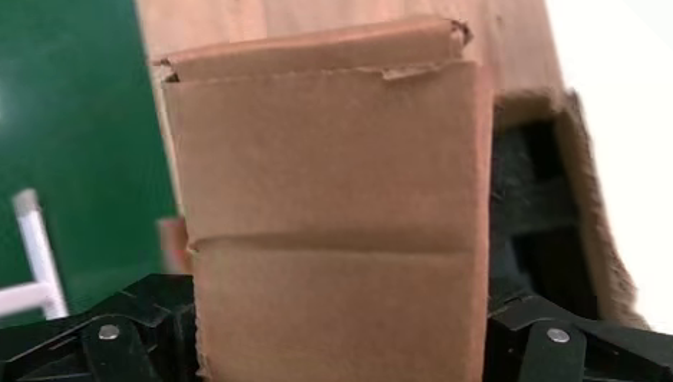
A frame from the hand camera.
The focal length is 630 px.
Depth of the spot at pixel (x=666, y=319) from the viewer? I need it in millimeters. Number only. 545
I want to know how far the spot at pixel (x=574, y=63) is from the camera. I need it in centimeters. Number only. 53.1
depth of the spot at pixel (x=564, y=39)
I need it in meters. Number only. 0.531
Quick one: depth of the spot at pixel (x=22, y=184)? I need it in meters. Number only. 1.511
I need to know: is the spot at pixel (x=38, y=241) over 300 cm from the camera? No
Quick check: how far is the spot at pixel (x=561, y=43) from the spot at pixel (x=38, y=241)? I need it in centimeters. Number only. 138.0
